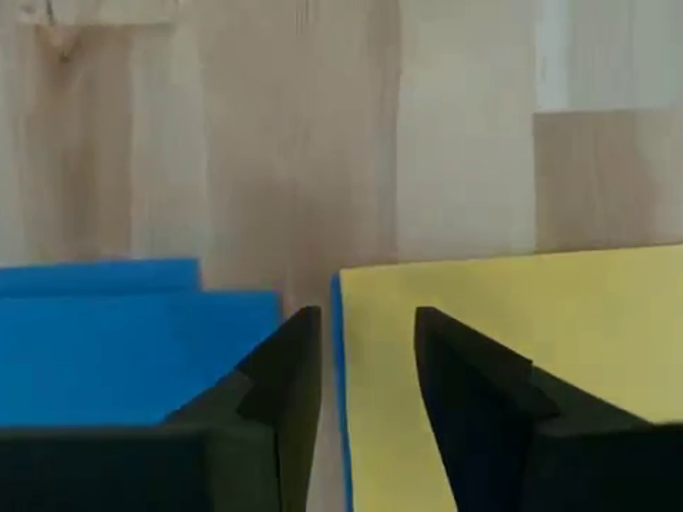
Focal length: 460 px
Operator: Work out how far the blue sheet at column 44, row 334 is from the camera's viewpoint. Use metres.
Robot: 0.110m
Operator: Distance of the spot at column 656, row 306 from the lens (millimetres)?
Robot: 123mm
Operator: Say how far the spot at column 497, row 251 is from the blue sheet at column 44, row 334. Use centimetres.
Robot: 11.4cm
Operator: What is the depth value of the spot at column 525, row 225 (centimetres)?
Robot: 11.8cm
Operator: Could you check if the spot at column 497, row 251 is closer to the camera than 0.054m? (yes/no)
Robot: no
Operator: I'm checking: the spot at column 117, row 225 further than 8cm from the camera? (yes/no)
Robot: yes
